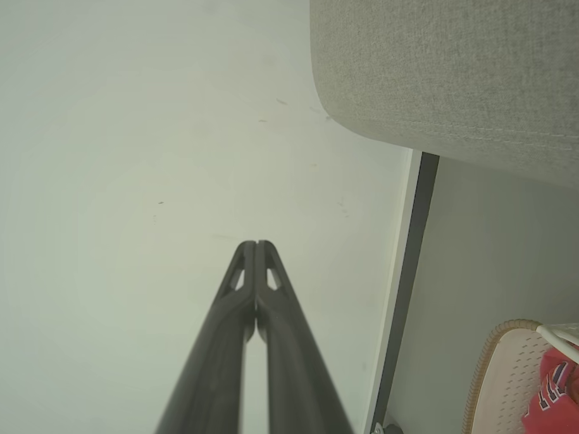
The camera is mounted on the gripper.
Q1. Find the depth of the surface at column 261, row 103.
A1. 58.2 cm.

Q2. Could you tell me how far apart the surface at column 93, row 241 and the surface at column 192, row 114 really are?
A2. 33.0 cm.

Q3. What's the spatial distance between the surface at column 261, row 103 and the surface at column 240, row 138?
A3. 7.3 cm.

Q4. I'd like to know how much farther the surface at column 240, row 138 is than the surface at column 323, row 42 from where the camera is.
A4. 23.8 cm.

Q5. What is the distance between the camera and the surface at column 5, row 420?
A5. 70.0 cm.

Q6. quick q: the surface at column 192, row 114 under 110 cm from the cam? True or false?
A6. True.

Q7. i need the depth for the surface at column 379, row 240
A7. 72.6 cm.

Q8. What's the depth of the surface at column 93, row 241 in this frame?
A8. 60.8 cm.

